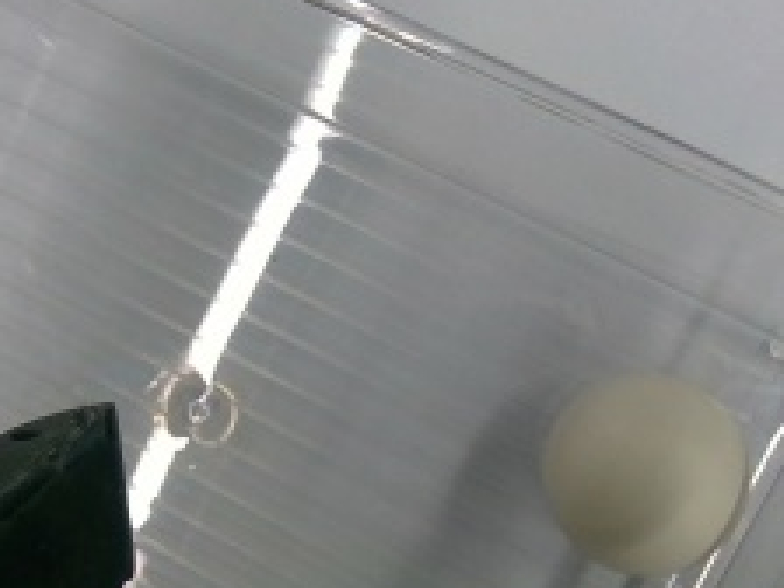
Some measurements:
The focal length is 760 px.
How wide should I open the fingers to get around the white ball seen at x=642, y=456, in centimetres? 5 cm wide.
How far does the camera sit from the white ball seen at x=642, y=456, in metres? The depth is 0.17 m.
